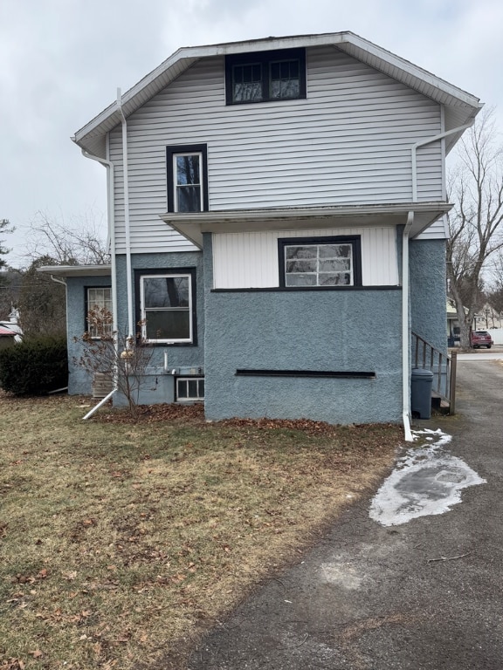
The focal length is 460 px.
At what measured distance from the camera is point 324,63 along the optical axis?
9.55 m

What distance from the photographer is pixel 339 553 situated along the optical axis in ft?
11.6

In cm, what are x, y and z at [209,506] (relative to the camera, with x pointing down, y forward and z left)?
(162, 438, 40)

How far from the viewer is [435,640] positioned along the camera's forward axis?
2.49m

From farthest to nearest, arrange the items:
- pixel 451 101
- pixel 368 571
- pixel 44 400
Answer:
pixel 44 400, pixel 451 101, pixel 368 571

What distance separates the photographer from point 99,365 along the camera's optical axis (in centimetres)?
942

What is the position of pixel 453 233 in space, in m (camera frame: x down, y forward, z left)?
(-7.62, 34.69, -15.15)

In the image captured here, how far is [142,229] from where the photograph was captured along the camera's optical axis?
33.1ft

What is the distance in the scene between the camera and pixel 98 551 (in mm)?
3523

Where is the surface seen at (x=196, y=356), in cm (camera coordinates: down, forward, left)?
(46, 989, 118)

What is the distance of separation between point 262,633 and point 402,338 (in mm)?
5579

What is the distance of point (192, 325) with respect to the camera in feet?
32.5

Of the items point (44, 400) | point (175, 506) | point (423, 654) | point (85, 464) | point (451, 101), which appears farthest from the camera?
point (44, 400)

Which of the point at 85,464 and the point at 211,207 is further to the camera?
the point at 211,207

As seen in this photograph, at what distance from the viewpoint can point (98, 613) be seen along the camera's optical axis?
9.04 ft

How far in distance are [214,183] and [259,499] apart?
7.31 metres

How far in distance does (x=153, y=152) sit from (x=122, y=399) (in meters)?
5.37

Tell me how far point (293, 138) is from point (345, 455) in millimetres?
6743

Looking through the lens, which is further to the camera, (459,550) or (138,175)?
(138,175)

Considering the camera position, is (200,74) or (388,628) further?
(200,74)

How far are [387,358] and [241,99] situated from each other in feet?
21.0

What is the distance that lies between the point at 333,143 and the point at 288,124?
3.36 feet

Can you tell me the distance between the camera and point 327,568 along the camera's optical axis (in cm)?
330
